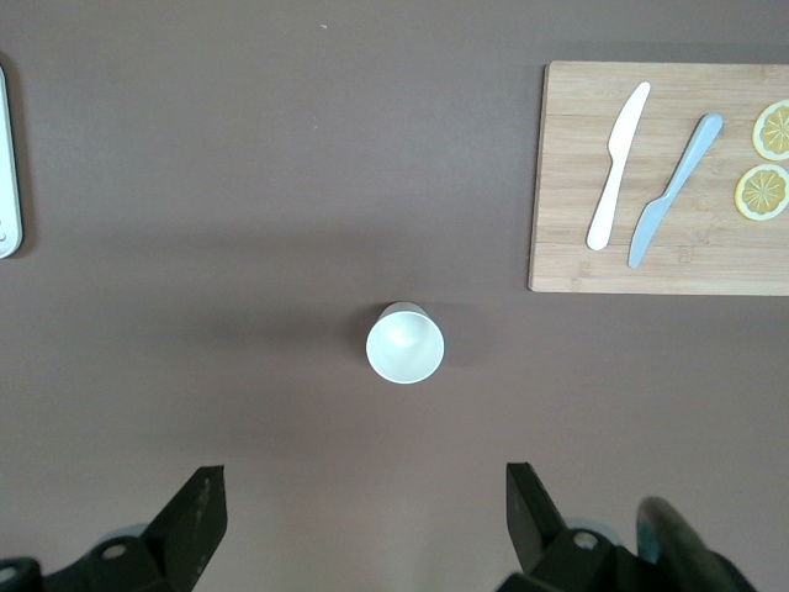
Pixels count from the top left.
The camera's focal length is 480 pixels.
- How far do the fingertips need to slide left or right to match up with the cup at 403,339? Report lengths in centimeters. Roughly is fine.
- It's 2 centimeters right.
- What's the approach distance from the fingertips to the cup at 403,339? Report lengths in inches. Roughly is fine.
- About 15 inches, forward only.
